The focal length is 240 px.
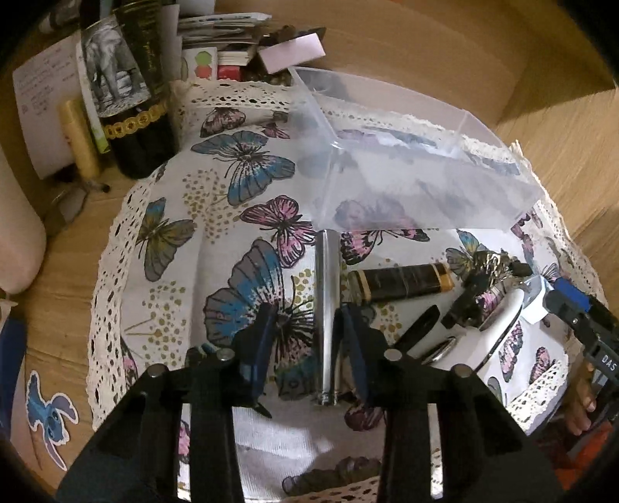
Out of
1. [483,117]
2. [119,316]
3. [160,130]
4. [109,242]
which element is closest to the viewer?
[119,316]

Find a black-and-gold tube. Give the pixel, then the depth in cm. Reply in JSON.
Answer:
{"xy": [402, 283], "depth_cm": 14.3}

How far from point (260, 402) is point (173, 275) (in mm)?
87

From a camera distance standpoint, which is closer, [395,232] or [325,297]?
[325,297]

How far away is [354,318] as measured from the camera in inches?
3.94

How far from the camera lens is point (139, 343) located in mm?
98

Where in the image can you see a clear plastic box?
(406,170)

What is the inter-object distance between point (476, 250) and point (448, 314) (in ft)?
0.311

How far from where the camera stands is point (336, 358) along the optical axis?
0.358 feet

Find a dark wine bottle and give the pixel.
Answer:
(128,89)

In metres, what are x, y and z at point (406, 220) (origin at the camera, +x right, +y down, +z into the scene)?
(0.074, -0.022, 0.170)

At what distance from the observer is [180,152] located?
0.182 m

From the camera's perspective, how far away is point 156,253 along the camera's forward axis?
13.1 centimetres

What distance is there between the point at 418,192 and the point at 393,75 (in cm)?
29.6

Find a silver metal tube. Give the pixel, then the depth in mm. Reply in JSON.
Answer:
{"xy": [327, 310], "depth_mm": 124}

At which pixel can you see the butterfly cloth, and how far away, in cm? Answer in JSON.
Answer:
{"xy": [240, 186], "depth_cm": 17.3}

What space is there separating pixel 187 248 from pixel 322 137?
0.343ft

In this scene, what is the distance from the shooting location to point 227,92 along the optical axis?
0.649 feet

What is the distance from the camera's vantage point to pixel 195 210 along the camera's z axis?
155 millimetres

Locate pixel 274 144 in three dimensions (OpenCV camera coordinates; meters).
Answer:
(-0.034, -0.101, 0.210)

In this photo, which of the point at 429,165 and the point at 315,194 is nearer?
the point at 429,165

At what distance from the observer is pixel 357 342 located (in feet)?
0.279
